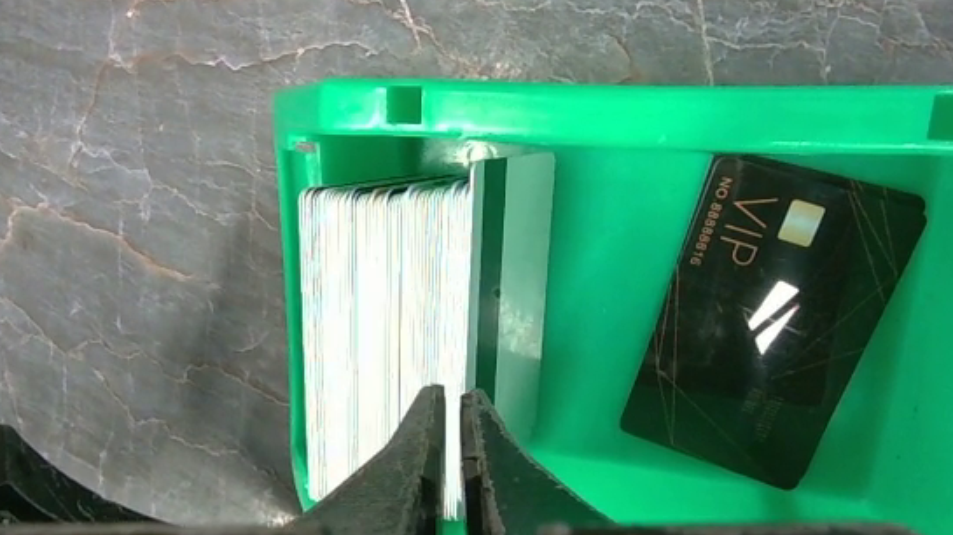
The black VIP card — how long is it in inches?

3.3 in

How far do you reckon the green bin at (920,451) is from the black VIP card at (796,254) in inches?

2.3 in

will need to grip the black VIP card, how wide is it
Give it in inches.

2.1 in

